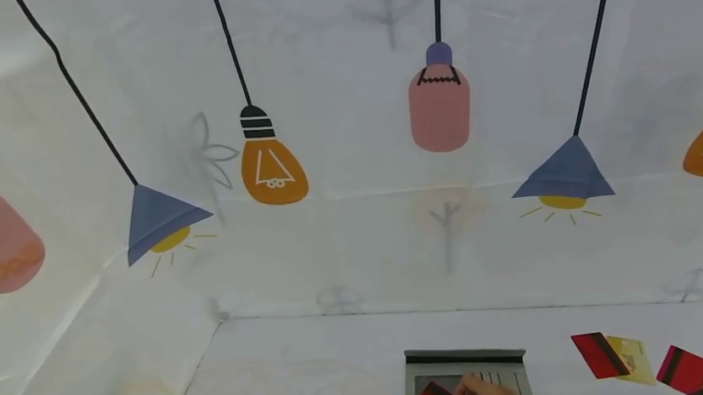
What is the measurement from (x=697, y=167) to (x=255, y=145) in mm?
608

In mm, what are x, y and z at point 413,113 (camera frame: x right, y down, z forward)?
(81, -121, 502)

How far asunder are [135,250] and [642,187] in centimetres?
73.4

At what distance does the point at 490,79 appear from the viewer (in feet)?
1.523

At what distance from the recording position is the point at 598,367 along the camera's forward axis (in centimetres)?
58.0

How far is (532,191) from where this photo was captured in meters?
0.555

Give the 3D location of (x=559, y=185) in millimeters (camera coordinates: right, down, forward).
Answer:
(301, -19, 542)

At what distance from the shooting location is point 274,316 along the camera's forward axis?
2.567 feet

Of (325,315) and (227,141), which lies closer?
(227,141)

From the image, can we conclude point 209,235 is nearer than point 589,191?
No

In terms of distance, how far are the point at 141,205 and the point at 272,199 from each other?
0.588 ft

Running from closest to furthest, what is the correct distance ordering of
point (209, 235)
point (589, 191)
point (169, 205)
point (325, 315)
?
1. point (589, 191)
2. point (169, 205)
3. point (209, 235)
4. point (325, 315)

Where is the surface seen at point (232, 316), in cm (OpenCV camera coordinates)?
(-23.6, 26.3, 78.8)

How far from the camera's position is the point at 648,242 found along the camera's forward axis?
585 millimetres

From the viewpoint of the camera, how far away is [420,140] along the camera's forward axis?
521 millimetres

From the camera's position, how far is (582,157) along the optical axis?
1.672 ft

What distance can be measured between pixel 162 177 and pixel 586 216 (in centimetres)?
62.8

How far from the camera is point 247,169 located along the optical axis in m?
0.585

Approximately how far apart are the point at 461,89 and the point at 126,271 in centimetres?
53.0

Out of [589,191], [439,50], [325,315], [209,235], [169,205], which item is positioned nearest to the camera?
[439,50]

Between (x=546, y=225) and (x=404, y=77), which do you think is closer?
(x=404, y=77)

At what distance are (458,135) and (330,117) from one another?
171 mm

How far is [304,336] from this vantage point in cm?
73.1
